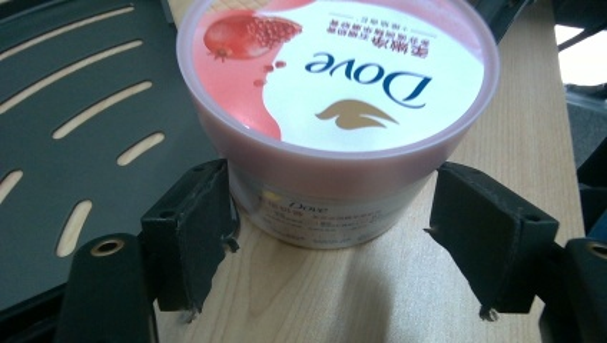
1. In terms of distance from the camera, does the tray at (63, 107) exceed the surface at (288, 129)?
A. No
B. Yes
B. Yes
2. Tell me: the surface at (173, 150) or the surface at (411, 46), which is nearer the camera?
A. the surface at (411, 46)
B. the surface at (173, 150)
A. the surface at (411, 46)
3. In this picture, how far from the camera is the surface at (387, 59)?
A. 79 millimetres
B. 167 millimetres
A. 79 millimetres
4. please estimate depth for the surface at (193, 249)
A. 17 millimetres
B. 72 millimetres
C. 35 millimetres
B. 72 millimetres
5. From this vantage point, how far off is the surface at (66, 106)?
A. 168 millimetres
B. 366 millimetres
A. 168 millimetres
